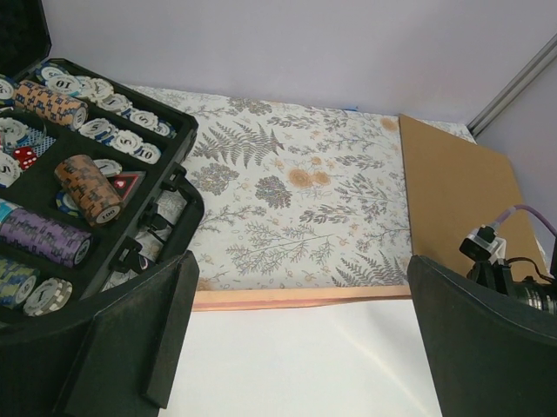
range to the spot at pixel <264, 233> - 531 mm
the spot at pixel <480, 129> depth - 910 mm
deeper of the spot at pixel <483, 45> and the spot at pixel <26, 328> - the spot at pixel <483, 45>
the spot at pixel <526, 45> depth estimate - 729 mm
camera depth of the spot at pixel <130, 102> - 532 mm
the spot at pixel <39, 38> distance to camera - 498 mm
